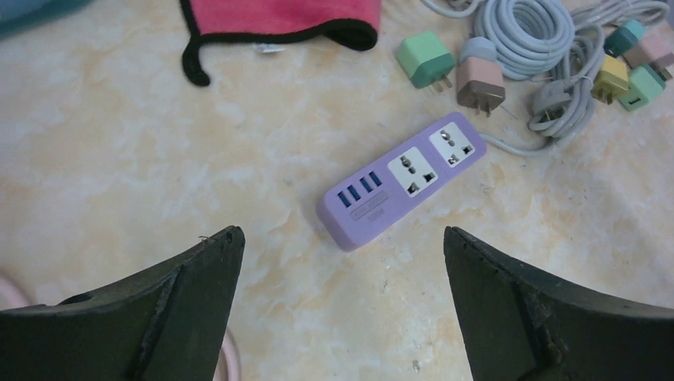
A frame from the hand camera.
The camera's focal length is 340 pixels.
(1) Judging by the photo, is the yellow plug @ (611, 81) left of the gripper fingertips or right of them?
Solution: right
(2) The socket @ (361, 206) stays put; to reach it, must the yellow plug @ (611, 81) move farther from the camera or closer to it?
Solution: closer
(3) Are the fingers to the left of the socket? (yes/no)
Solution: yes
(4) Using the green plug @ (424, 57) as the origin, is the socket up or down along the image's vertical axis?
Solution: down
(5) Direction to move the green plug @ (424, 57) so it's aligned with the gripper (right/left, image frame)?
Solution: left
